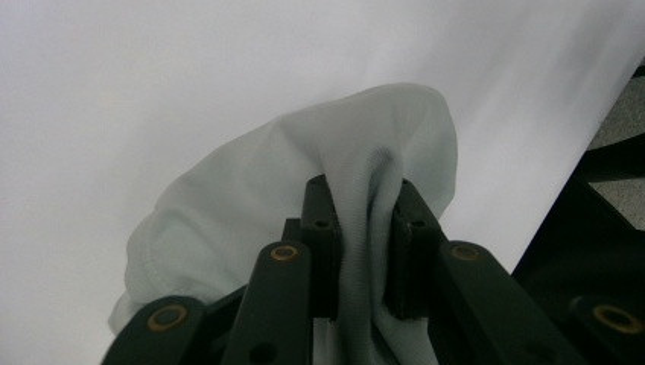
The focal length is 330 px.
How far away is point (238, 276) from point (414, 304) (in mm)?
130

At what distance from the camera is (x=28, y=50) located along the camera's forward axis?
0.209 metres

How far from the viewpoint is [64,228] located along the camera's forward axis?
0.214 metres

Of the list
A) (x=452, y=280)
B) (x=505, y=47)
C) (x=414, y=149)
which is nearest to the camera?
(x=452, y=280)

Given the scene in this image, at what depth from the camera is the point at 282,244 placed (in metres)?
0.076

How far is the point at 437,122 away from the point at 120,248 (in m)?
0.211

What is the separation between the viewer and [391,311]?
3.42 inches

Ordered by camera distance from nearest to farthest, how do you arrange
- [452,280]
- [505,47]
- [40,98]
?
[452,280], [40,98], [505,47]

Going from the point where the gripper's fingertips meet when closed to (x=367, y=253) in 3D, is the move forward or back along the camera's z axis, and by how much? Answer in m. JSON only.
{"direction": "back", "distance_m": 0.026}

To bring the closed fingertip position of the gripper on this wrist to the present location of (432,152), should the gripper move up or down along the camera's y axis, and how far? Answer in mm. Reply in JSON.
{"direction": "up", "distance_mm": 19}

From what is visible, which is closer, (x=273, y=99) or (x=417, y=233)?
(x=417, y=233)

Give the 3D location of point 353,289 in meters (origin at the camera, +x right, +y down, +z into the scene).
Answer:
(0.008, 0.027, 0.084)

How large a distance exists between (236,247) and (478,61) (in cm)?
21.4

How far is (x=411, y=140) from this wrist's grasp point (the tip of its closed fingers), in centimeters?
3.4

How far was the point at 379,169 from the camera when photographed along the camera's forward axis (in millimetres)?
92

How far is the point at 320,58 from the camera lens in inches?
9.14

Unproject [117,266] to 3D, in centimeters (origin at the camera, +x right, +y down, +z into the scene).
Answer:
(-13.7, 5.6, 21.8)

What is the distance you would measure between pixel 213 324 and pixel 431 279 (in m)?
0.048

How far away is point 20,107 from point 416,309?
0.864 ft

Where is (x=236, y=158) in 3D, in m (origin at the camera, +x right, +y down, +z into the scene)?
(-0.054, -0.015, 0.206)

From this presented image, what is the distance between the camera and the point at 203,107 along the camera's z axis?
0.223m

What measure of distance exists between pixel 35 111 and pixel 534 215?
1.170ft

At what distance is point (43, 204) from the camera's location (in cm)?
21.2

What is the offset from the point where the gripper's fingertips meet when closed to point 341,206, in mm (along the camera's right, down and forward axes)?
(-5, -1, -24)

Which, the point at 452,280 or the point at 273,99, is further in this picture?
the point at 273,99

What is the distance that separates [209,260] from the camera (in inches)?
7.48

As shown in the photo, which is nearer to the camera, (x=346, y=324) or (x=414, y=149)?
(x=346, y=324)
